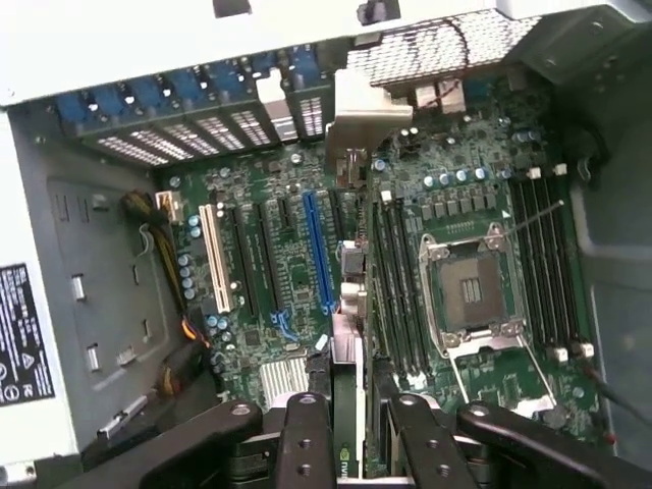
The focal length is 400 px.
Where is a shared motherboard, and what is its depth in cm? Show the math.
Pixel: (479, 315)
Endpoints: (194, 309), (576, 254)
Apparent span = sqrt((576 - 194)^2 + (309 - 254)^2) = 386 px
True span ≈ 31.1 cm
Distance = focal length * true span / apparent span = 400 * 31.1 / 386 = 32.2 cm
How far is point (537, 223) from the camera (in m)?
0.319
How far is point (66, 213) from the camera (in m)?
0.211
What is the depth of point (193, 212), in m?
0.325
